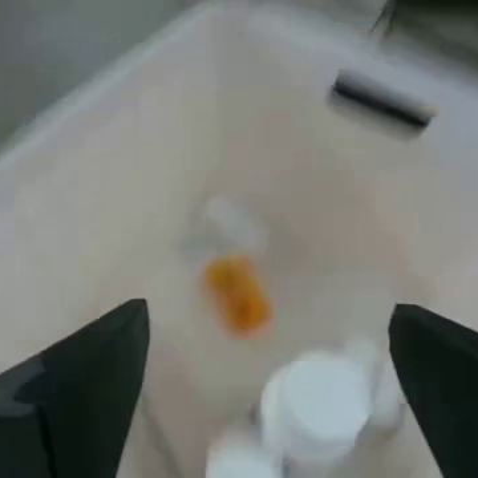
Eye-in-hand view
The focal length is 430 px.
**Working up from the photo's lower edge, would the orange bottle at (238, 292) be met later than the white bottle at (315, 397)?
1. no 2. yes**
2

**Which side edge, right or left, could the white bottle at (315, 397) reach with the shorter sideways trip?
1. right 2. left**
1

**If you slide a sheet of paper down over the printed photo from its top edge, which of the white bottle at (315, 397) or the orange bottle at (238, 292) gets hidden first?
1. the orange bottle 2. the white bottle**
1

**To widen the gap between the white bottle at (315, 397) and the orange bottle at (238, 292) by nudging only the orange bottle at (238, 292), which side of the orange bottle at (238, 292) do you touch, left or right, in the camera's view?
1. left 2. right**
2

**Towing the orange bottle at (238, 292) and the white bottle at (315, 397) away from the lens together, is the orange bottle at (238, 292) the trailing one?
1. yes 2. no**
2

